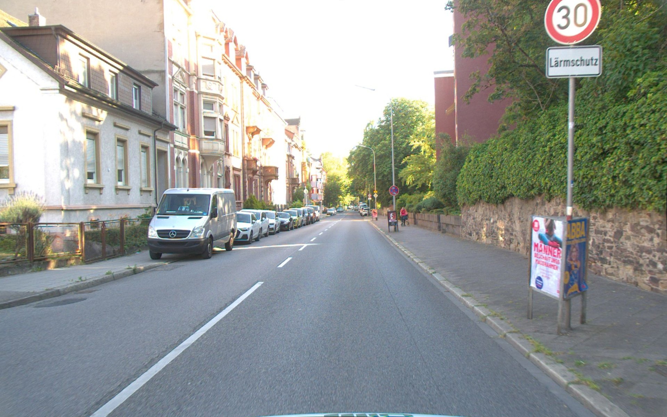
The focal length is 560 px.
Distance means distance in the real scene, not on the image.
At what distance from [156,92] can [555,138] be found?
24821 mm

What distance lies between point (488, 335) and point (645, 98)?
424 cm

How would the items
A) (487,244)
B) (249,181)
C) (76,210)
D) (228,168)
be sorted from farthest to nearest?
(249,181), (228,168), (76,210), (487,244)

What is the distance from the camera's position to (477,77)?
13.0 metres

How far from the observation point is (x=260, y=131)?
55.8m

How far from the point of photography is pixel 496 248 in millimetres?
17352

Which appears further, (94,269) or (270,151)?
(270,151)

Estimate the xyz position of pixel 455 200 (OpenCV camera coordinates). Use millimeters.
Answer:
(5778, -222, 27670)

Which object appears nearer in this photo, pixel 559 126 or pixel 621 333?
pixel 621 333

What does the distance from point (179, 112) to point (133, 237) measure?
1408 centimetres

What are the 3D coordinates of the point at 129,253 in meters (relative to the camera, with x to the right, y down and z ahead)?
(-7.43, 1.63, 19.88)

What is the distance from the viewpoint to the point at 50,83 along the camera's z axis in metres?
19.3

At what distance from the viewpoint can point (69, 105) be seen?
2062cm

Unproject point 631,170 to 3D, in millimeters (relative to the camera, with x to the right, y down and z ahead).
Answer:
(4571, -519, 8782)

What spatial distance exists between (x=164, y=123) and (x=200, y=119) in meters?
7.97

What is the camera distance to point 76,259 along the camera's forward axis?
639 inches

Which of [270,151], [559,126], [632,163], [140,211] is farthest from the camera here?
[270,151]

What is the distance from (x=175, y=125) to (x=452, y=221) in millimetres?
17260

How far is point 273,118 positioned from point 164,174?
141 feet

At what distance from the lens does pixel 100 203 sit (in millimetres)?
22863

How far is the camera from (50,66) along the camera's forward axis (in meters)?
19.9

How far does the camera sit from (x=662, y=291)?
849 cm

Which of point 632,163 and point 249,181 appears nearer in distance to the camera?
point 632,163
